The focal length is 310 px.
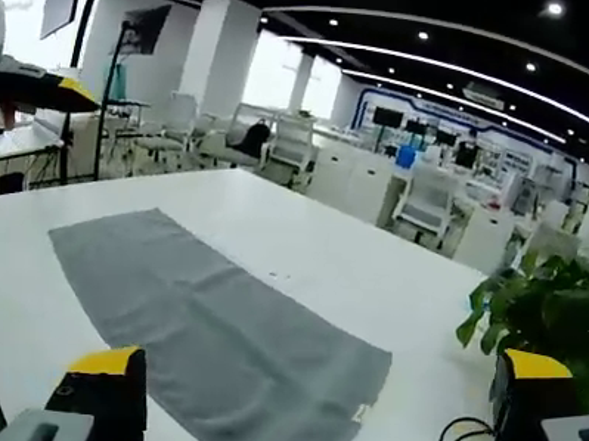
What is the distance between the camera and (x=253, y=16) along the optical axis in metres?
4.285

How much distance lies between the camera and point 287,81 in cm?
589.8

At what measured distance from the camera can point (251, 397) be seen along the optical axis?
0.368 meters

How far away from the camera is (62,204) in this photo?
2.266ft

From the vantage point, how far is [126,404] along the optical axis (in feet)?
0.217

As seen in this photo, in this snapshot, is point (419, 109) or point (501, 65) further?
point (419, 109)

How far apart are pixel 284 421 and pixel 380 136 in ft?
18.982

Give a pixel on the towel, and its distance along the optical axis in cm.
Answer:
(208, 356), 41.7 cm

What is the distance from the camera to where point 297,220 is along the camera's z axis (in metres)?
1.023

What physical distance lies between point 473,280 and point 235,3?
4.869m

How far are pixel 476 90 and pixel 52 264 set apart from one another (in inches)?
265.39

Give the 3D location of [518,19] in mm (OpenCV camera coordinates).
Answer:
(2445, -2231, 2240)

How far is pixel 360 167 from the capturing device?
2841 millimetres

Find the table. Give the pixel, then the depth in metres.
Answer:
[310, 249], 0.843 metres

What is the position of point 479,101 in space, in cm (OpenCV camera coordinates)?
(362.8, -237.7, 509.3)

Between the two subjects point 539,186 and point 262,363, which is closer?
point 262,363

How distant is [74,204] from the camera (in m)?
0.708

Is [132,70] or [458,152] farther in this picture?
[458,152]

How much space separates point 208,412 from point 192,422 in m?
0.027
